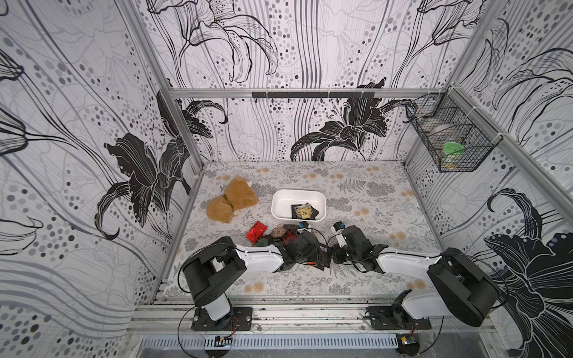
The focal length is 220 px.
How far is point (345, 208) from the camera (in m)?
1.048
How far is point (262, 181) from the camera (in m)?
1.155
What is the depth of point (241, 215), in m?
1.027
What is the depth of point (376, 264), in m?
0.637
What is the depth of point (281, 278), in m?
0.844
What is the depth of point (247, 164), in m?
1.236
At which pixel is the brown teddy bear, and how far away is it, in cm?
(239, 194), 97.1 cm
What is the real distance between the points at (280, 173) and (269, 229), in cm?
33.9
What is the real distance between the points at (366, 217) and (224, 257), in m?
0.713
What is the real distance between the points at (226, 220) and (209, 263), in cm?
50.0
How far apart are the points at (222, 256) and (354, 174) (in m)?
0.870
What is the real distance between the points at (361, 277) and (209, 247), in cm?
61.4
